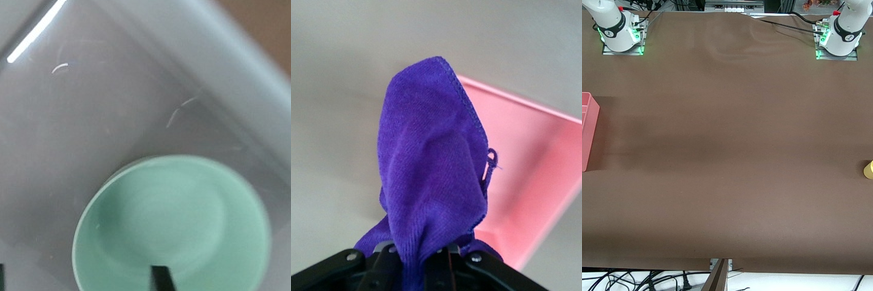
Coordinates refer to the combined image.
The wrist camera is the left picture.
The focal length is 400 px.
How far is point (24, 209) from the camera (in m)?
0.273
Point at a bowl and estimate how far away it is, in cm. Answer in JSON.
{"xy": [176, 236], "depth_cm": 27.8}
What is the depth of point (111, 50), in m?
0.251
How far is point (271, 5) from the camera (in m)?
0.250
